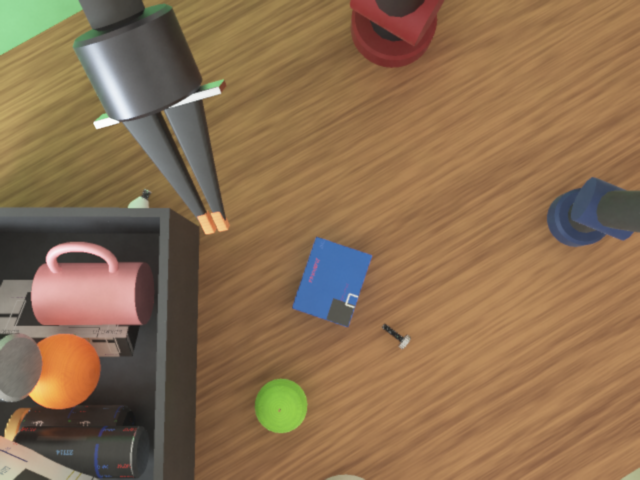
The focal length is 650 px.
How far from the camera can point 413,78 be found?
0.849 meters

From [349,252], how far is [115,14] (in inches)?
16.67

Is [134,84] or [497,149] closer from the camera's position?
[134,84]

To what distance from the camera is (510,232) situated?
32.73 inches

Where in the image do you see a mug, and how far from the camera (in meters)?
[92,290], 0.694 meters

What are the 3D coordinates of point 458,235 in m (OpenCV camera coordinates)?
(0.176, -0.006, 0.831)

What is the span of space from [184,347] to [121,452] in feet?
0.422

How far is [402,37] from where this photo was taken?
0.763 m

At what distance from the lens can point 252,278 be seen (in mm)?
824

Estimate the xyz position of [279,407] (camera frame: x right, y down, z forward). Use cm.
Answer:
(-4.7, 19.3, 75.3)

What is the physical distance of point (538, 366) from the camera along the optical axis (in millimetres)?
816

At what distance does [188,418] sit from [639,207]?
0.533m

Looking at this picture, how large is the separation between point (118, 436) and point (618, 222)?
558 mm

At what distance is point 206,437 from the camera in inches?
31.74

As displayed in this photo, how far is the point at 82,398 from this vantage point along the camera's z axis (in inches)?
27.44

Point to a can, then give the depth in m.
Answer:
(91, 448), 0.672 m

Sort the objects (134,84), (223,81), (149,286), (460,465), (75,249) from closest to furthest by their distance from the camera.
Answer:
(134,84) → (223,81) → (75,249) → (149,286) → (460,465)

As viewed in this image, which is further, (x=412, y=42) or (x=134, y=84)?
(x=412, y=42)

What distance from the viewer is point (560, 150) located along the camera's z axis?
841 mm
